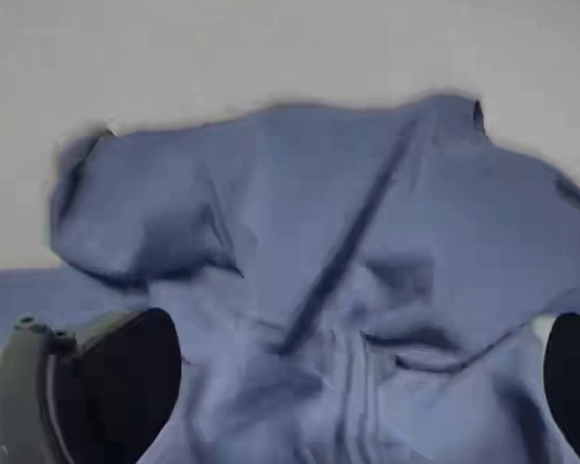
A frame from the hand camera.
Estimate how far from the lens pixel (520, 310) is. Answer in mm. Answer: I'd say 167mm.
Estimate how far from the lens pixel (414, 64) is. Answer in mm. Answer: I'd say 301mm.
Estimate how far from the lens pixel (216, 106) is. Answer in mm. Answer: I'd say 272mm.
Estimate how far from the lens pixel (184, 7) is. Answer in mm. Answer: I'd say 351mm.
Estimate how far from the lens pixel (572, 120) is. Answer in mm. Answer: I'd say 268mm.
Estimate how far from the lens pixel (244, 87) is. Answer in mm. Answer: I'd say 282mm.
